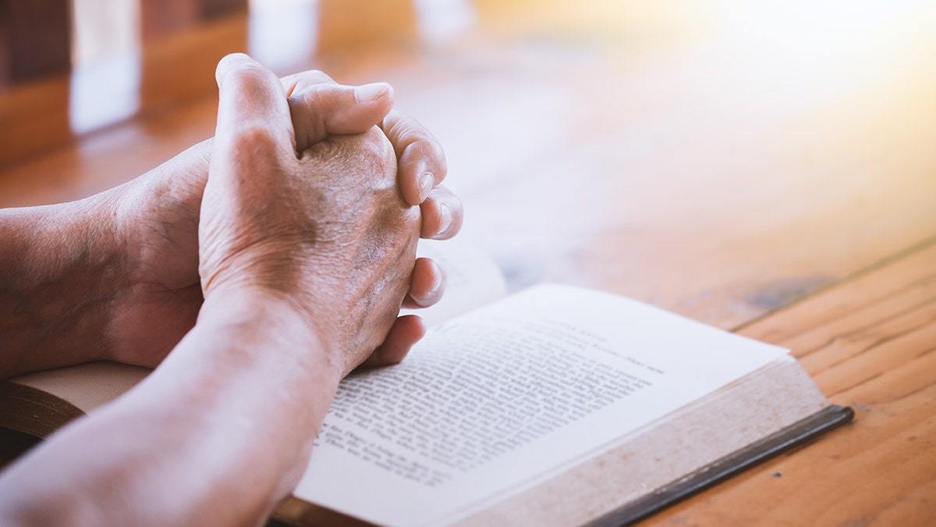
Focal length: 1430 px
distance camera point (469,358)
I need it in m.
0.511 m

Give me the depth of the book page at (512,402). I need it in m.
0.478 m

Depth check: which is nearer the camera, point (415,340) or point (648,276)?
point (415,340)

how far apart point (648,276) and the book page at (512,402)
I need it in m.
0.170 m

